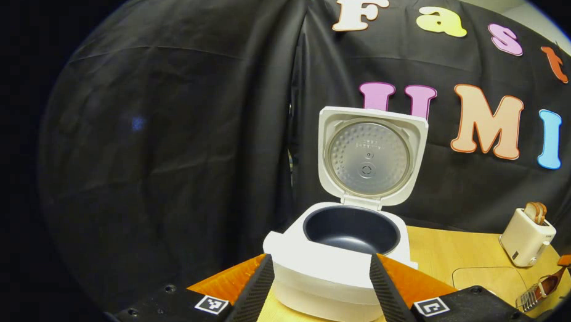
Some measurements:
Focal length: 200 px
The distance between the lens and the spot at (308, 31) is 28.5 inches.
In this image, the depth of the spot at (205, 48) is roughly 17.5 inches.
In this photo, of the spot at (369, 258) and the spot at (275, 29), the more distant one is the spot at (275, 29).
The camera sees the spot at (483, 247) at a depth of 12.9 inches.
